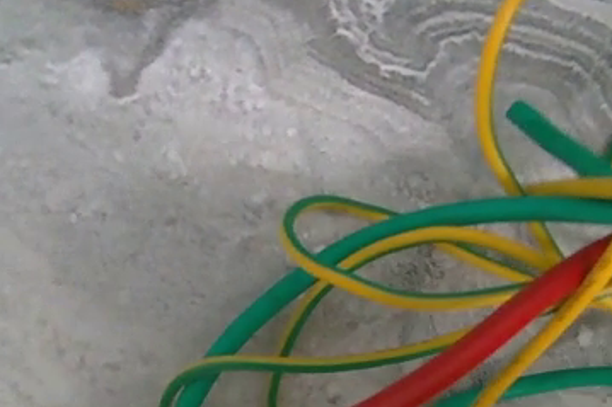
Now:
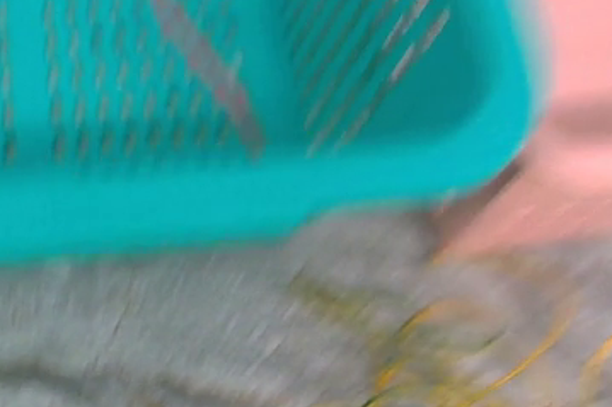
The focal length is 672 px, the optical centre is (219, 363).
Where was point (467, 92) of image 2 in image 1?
out of view
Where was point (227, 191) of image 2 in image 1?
out of view
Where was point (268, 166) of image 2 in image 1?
out of view
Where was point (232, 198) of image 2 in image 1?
out of view
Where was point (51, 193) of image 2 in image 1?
out of view
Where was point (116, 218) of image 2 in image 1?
out of view
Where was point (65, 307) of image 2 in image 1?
out of view
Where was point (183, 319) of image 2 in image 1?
out of view
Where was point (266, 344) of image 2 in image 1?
out of view
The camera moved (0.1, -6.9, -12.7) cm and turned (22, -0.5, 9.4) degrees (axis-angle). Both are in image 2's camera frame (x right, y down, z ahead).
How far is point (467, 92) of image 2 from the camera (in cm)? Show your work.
Match in image 1: out of view, so can't triangulate
Depth by eye ≈ 15.8 cm
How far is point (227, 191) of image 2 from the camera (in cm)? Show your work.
Match in image 1: out of view, so can't triangulate
Depth by eye ≈ 13.8 cm
